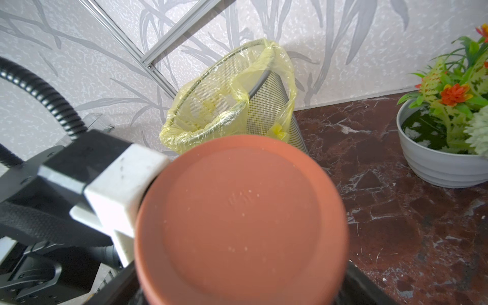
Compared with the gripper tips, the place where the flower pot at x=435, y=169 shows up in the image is higher.
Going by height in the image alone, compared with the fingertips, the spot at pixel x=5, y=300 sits lower.
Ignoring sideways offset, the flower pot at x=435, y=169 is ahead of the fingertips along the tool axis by 15.5 cm.
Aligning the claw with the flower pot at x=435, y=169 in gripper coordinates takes 28.8 cm to the right and 4.4 cm down.
